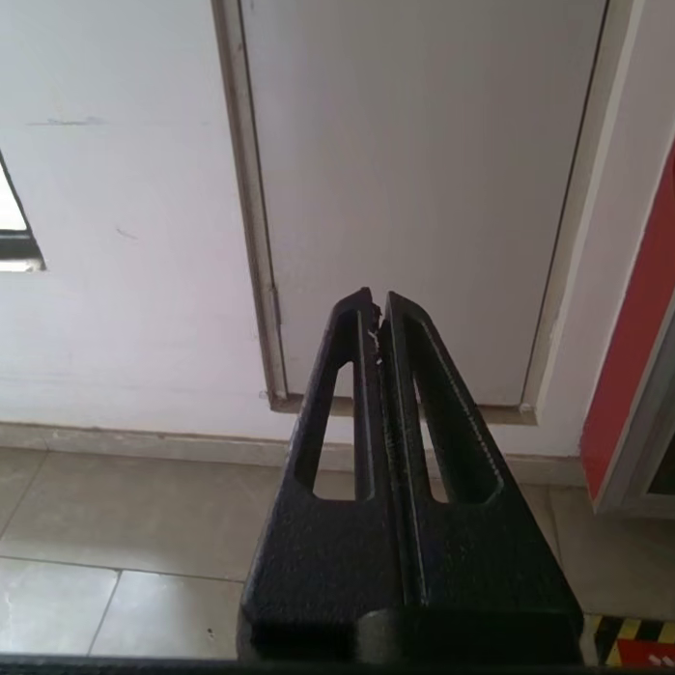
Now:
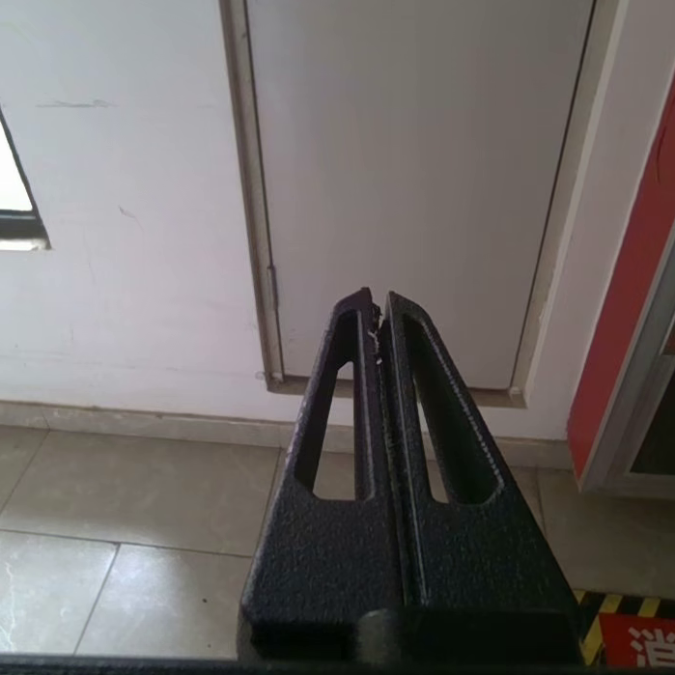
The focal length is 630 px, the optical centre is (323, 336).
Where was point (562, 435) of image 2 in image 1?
[575, 451]
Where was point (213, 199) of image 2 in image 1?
[212, 217]
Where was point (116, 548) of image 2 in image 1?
[117, 575]
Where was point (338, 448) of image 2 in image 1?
[340, 466]
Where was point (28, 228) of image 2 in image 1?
[22, 248]
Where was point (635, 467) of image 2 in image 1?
[653, 488]
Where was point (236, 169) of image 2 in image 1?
[234, 186]
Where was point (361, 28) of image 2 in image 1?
[362, 39]
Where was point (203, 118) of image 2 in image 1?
[199, 134]
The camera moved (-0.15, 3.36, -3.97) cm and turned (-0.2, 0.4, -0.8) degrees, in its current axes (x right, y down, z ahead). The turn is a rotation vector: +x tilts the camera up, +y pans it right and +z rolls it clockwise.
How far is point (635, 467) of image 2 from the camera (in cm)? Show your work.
Same point in image 1: (653, 488)
Lens distortion: small
With the camera's turn undone = (653, 488) rotated by (0.2, -0.4, 0.8) degrees = (645, 490)
Shift in y = 490 - 467 = 23 px
Pixels from centre = 490 - 336 = 154 px
Depth = (focal length * move down - pixels from centre * move ahead) / shift = (630 * 3.36 - 154 * (-3.97)) / 23 = (2116.8 - (-611.38)) / 23 = 2728.18 / 23 = 118.6 cm
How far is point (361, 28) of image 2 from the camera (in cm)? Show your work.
Same point in image 1: (362, 39)
Lens distortion: small
With the camera's turn undone = (362, 39) rotated by (0.2, -0.4, 0.8) degrees = (362, 37)
Shift in y = 37 - 28 = 9 px, too small to triangulate
Depth by eye ~ 94.6 cm
